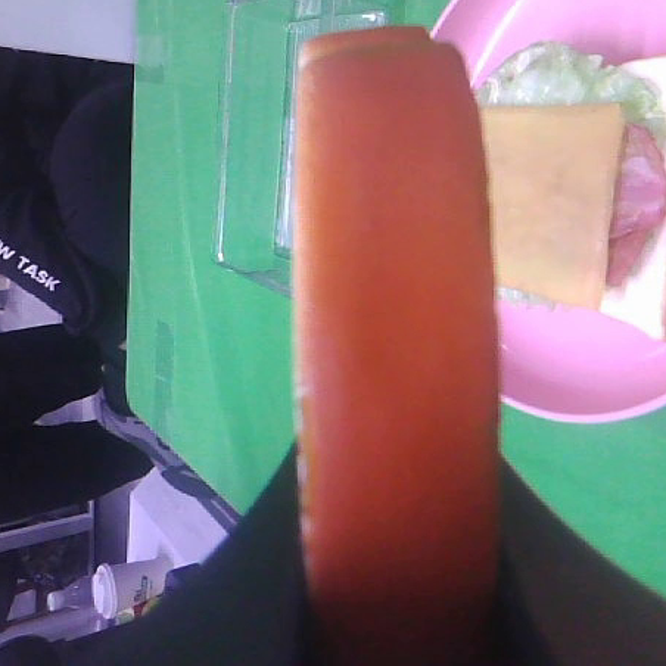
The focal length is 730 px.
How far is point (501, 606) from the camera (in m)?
0.07
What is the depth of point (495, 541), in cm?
7.8
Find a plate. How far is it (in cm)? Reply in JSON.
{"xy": [575, 364], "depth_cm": 33.2}
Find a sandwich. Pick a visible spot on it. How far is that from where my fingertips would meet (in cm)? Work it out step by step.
Where the fingertips would meet: pixel (375, 478), depth ≈ 12.0 cm
Sandwich: pixel (601, 149), depth ≈ 29.2 cm
Forward = object depth − fingertip depth = 29.2 − 12.0 = 17.2 cm
Right of the fingertips ≈ 9.0 cm
Down from the fingertips ≈ -8.5 cm
Total distance = √(forward² + right² + down²) = √(17.2² + 9.0² + (-8.5)²) = 21.2 cm
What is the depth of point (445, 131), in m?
0.07
